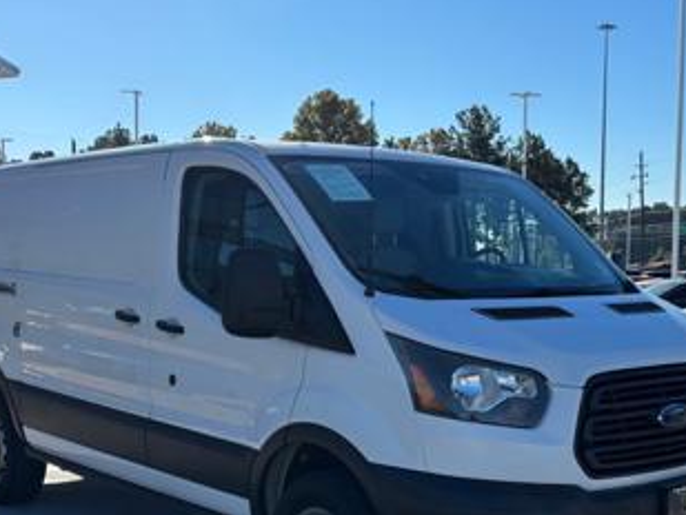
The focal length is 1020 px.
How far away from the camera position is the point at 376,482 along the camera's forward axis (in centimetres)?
390

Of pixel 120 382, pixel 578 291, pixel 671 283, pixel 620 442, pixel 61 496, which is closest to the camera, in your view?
pixel 620 442

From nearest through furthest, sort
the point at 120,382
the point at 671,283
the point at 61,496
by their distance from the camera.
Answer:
the point at 120,382
the point at 61,496
the point at 671,283

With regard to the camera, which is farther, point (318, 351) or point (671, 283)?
point (671, 283)

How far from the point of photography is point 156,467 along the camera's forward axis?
208 inches

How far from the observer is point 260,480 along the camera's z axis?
453 cm

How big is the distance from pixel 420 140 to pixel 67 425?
178 feet

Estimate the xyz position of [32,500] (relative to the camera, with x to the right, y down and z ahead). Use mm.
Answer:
(-2067, 1638, 7063)

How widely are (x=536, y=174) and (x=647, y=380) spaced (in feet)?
176

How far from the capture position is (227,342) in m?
4.73

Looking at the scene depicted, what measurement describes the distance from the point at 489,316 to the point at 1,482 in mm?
4273

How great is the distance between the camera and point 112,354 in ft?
18.4

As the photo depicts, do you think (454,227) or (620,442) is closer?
(620,442)

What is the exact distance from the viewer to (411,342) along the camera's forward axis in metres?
3.88

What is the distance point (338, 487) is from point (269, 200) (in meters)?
1.33

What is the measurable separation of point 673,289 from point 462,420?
14217 mm

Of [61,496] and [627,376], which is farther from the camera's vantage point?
[61,496]

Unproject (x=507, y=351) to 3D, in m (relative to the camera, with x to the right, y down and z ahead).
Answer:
(0.61, 0.35, 3.78)

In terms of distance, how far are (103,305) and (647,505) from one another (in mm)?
3162

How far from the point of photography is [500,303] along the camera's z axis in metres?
4.19

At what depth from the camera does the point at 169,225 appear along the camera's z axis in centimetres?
526

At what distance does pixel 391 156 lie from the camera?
519 centimetres

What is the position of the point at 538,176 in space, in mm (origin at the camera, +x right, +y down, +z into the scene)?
(10848, -4509, 56475)
